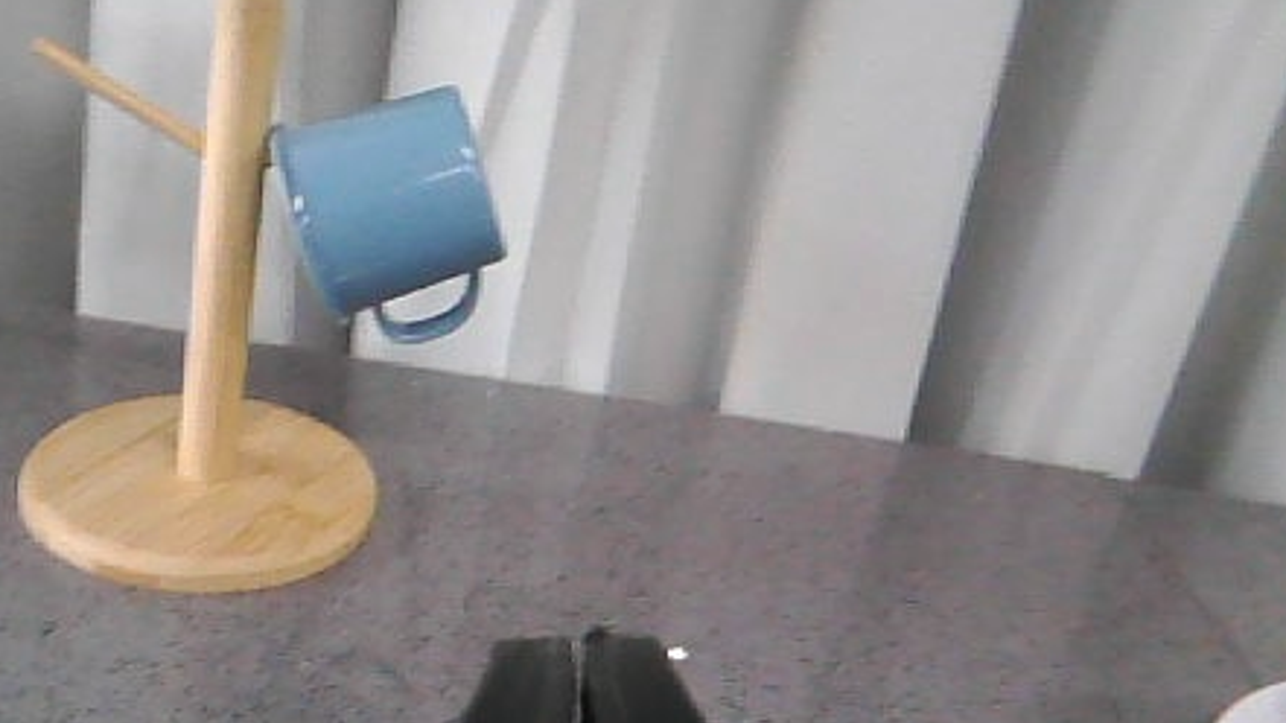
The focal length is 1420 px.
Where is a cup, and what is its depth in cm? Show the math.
Position in the image: (383, 182)
Opposite edges: (302, 247), (487, 195)
Apparent size = √((487 − 302)² + (247 − 195)²) = 192 px
True size ≈ 6.6 cm
Distance = focal length × true size ÷ apparent size = 1420 × 6.6 ÷ 192 = 48.8 cm
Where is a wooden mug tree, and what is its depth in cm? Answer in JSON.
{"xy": [208, 488], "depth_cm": 54.3}
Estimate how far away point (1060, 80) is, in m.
0.651
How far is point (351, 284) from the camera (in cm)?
49.6
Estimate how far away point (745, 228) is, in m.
0.686
